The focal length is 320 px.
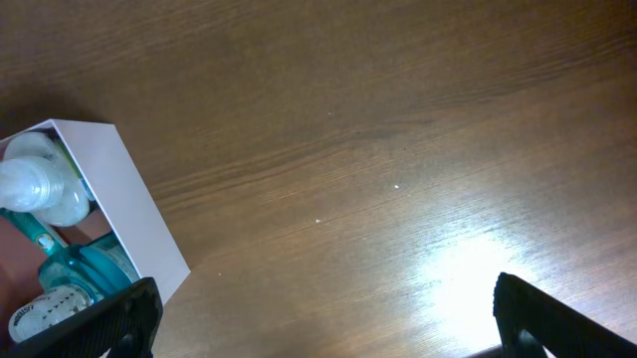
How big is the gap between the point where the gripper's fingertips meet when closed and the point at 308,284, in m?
0.312

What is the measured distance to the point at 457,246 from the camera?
0.397 m

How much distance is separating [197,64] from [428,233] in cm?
33.2

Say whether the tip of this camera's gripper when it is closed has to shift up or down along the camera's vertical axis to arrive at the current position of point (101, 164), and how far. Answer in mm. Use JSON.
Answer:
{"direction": "up", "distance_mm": 47}

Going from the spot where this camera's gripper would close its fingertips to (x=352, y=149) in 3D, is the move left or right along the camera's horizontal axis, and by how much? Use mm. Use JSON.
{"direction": "right", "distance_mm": 43}

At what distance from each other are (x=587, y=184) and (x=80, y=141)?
0.560m

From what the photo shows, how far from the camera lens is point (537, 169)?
391mm

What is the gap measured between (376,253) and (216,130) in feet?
0.778

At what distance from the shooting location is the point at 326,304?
0.396 m

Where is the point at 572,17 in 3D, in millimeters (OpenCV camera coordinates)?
(299, -187, 372)

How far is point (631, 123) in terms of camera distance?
0.391 meters

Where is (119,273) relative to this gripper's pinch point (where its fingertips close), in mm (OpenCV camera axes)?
(-168, 48, 181)

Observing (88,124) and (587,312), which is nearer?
(88,124)

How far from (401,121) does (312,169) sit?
11.8 centimetres

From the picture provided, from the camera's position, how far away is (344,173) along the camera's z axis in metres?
0.378

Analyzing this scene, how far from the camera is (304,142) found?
37.1cm

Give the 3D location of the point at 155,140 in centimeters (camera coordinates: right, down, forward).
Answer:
(-18.0, -4.2, 36.2)

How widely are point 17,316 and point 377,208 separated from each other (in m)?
0.326

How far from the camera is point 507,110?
1.249 ft

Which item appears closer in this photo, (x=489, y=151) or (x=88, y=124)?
(x=88, y=124)

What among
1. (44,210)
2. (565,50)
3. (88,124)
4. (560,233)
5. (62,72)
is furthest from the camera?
(560,233)

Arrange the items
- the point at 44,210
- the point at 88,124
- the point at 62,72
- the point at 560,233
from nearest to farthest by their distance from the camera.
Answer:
the point at 44,210, the point at 88,124, the point at 62,72, the point at 560,233

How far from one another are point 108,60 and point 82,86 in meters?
0.041

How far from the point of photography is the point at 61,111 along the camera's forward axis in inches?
13.88

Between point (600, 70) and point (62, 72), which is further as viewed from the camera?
point (600, 70)

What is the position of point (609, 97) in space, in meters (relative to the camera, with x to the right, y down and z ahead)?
(0.354, -0.097, 0.386)

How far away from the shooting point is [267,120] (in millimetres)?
366
